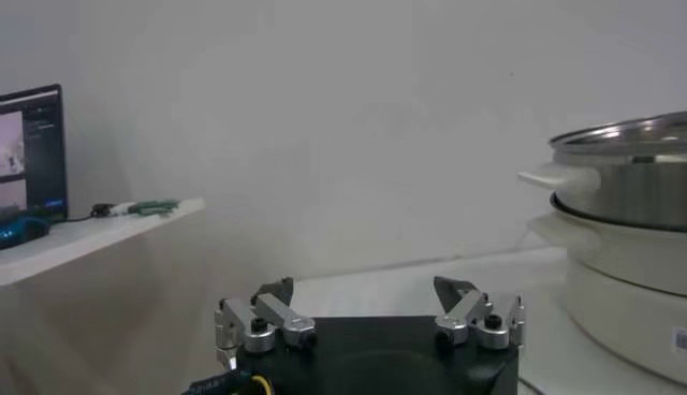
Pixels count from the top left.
Q1. Pixel (172, 309) or pixel (493, 180), farther from camera?
A1. pixel (172, 309)

Q2. what is distance between pixel (583, 68) and pixel (657, 45)
(in cm) Number only.
A2. 11.3

Q3. Estimate the real-world distance between pixel (172, 309) and pixel (244, 210). (in cm) Number only.
A3. 29.4

Q4. What's the z-distance of pixel (583, 68) from the camera (cm)? Number only.
A4. 60.2

